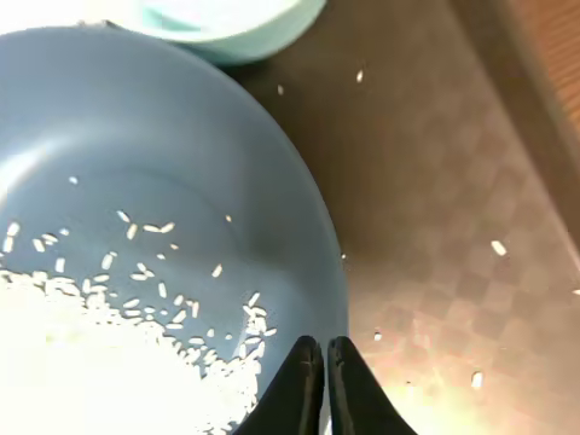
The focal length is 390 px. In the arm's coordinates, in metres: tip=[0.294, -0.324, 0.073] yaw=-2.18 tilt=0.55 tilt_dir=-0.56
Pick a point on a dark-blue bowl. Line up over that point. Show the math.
Dark-blue bowl: at (137, 158)
Spot straight below the gripper: (322, 313)
Error right in the picture ≈ -0.084 m
Error up in the picture ≈ 0.067 m
Picture right, in the arm's axes = (cos(yaw), sin(yaw)) = (cos(-2.18), sin(-2.18)) = (-0.572, -0.820)
Picture up, in the arm's axes = (-sin(yaw), cos(yaw)) = (0.820, -0.572)
Move = error right × picture right + error up × picture up = -0.084 × (-0.572, -0.820) + 0.067 × (0.820, -0.572) = (0.103, 0.031) m
Target = tip + move = (0.294, -0.324) + (0.103, 0.031) = (0.397, -0.293) m
Length of the move = √(0.103² + 0.031²) = 0.108 m
Lined up to begin with (within 0.02 m)? 0.108 ≥ 0.02, so no
